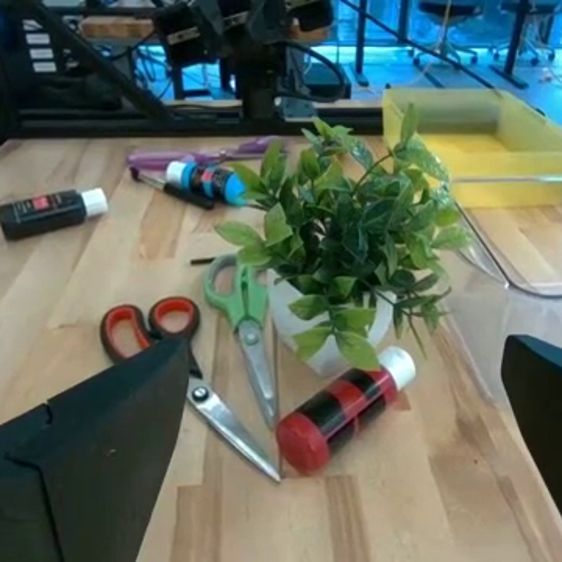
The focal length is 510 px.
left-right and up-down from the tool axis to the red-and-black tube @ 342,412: right: 1 centimeter, then down: 12 centimeters
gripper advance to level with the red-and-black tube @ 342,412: 15 centimeters
